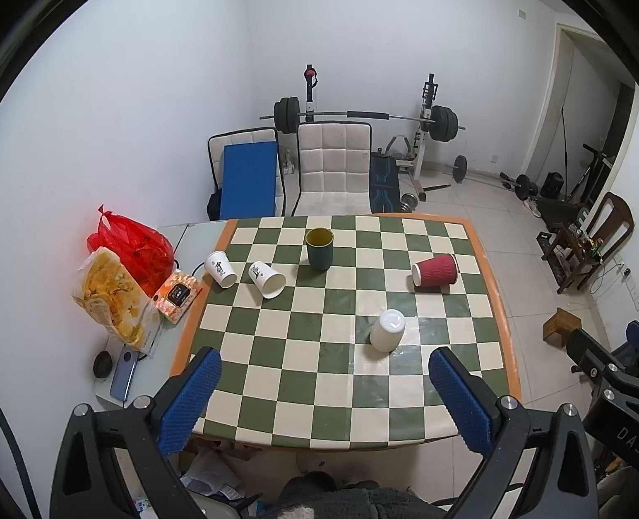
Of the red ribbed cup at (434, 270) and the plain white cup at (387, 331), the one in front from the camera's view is the plain white cup.
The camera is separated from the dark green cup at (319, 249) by 0.64 m.
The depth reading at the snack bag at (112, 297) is 0.43 m.
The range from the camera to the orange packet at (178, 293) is 0.61 m.
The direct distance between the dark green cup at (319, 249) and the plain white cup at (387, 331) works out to 0.26 m.
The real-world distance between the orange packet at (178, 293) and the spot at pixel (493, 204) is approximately 2.75 m.
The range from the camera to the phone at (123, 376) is 0.49 m.
